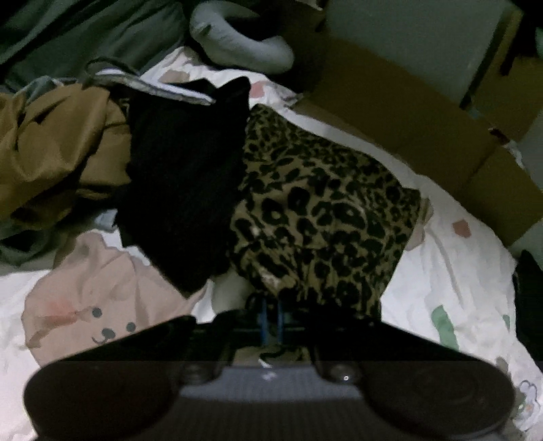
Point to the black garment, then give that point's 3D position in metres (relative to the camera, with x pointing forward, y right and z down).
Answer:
(182, 176), at (0.231, -0.083, -0.059)

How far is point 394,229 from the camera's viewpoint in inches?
12.27

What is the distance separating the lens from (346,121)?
2.073ft

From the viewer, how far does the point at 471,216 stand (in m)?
0.48

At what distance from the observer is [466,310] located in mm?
316

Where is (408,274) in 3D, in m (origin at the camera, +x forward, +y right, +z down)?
(0.330, 0.208, 0.057)

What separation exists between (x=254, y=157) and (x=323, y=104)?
1.559ft

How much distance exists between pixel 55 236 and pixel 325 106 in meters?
0.70

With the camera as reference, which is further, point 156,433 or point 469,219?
point 469,219

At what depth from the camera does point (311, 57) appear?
0.56 metres

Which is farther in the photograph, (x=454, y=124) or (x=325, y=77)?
(x=325, y=77)

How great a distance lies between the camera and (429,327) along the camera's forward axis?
0.937 feet

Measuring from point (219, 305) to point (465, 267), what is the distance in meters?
0.45

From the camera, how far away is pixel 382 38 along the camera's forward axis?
0.45 m

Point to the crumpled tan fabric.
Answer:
(58, 146)

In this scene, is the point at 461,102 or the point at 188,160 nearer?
the point at 188,160

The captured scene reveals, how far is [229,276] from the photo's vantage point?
0.26m

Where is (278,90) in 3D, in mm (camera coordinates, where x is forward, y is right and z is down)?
(527, 24, -348)

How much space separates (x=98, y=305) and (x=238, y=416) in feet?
0.77
